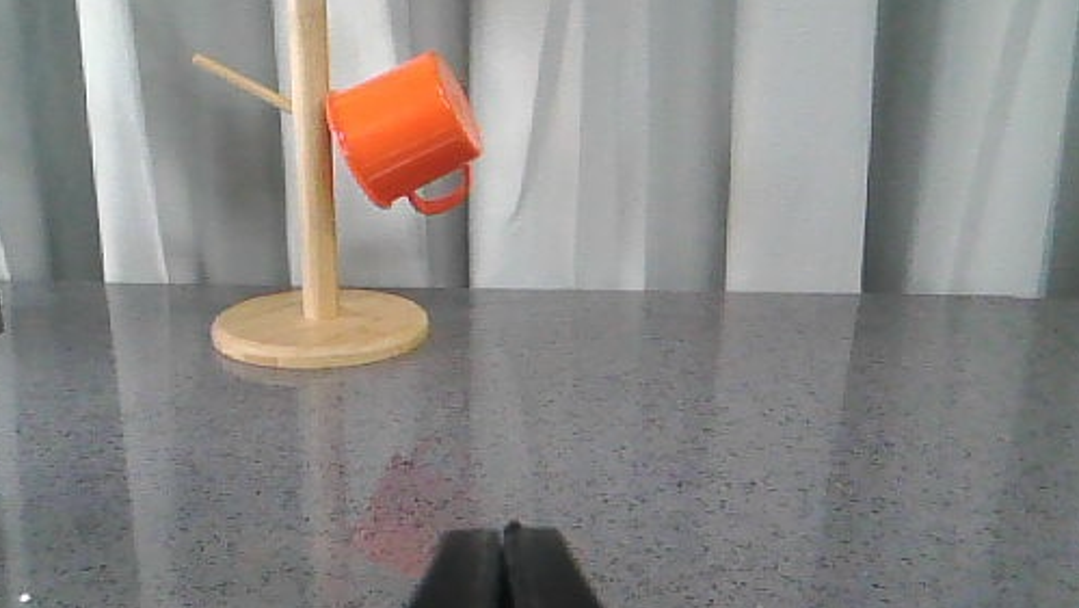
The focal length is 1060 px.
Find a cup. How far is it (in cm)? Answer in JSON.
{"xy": [405, 126], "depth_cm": 59.4}
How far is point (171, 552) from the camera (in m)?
0.41
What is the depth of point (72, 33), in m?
0.76
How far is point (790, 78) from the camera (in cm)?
71.0
